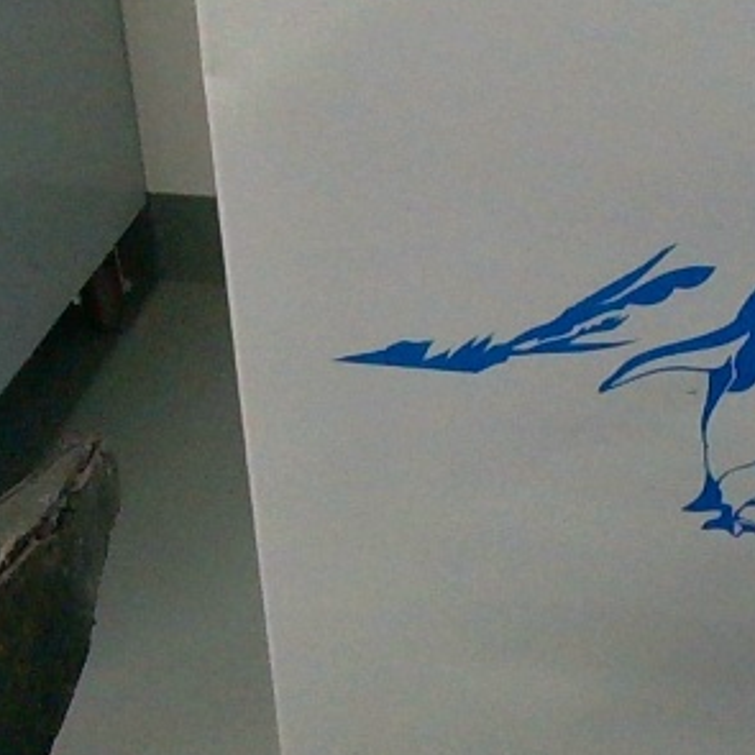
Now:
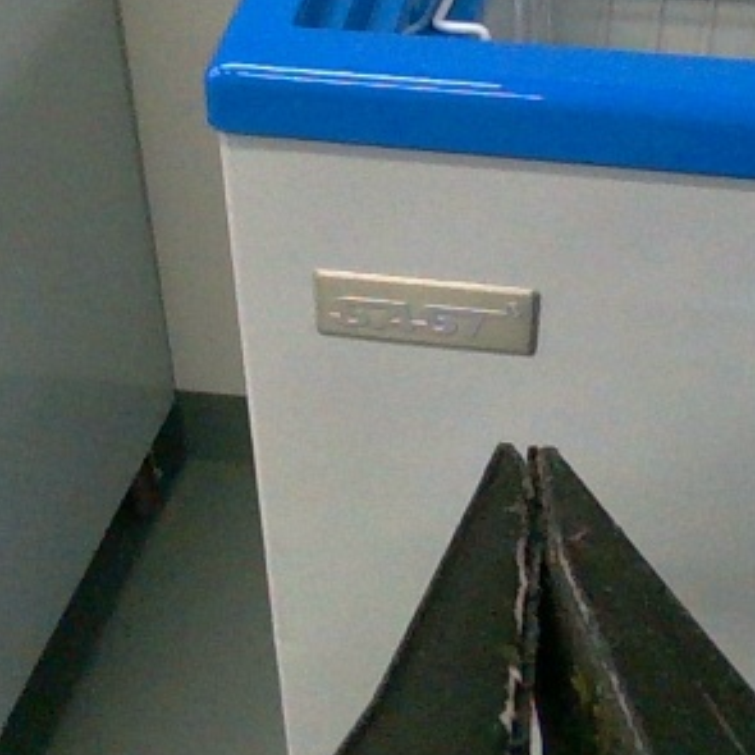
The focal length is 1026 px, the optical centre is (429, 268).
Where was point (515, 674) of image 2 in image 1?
on the gripper
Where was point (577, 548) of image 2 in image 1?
on the gripper
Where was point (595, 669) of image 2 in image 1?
on the gripper
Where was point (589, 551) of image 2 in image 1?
on the gripper
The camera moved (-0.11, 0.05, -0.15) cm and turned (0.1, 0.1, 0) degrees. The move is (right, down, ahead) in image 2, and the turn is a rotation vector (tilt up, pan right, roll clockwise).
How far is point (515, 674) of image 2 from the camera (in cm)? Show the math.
In image 1: it moves with the camera, so can't triangulate
Depth ≈ 6.9 cm
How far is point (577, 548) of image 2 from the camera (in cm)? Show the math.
In image 1: it moves with the camera, so can't triangulate
Depth ≈ 8.1 cm
